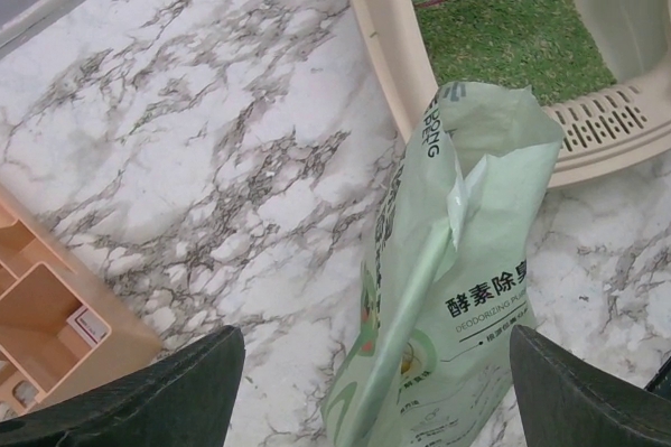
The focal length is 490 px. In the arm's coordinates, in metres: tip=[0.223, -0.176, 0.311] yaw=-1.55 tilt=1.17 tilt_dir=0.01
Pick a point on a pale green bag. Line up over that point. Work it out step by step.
Pale green bag: pixel (422, 383)
Where the gripper would land: (379, 366)
Error right in the picture ≈ 0.023 m
Error up in the picture ≈ -0.004 m
Picture right, in the arm's axes = (cos(yaw), sin(yaw)) = (cos(-1.55), sin(-1.55)) = (0.021, -1.000)
Picture up, in the arm's axes = (-sin(yaw), cos(yaw)) = (1.000, 0.021)
Move = error right × picture right + error up × picture up = 0.023 × (0.021, -1.000) + (-0.004) × (1.000, 0.021) = (-0.004, -0.023) m
Goal = tip + move = (0.223, -0.176) + (-0.004, -0.023) = (0.219, -0.199) m
Distance to move = √((-0.004)² + (-0.023)²) = 0.023 m
Already lined up (within 0.02 m)? 0.023 ≥ 0.02, so no
